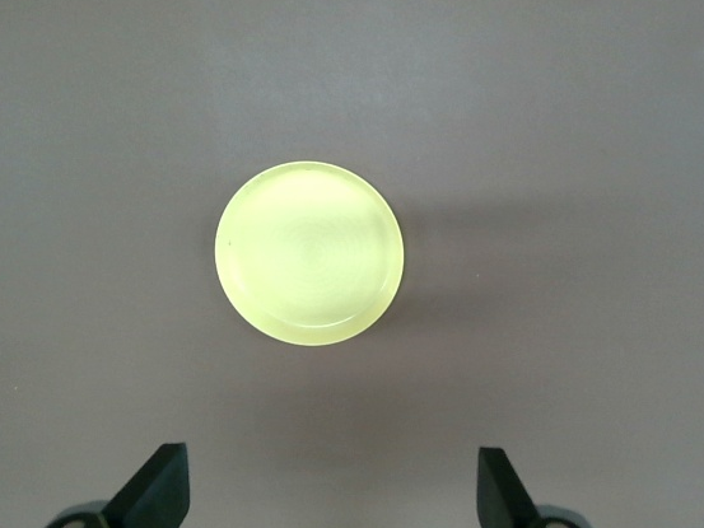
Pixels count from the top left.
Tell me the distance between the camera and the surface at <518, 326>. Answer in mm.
511
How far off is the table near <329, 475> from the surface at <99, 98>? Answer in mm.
461
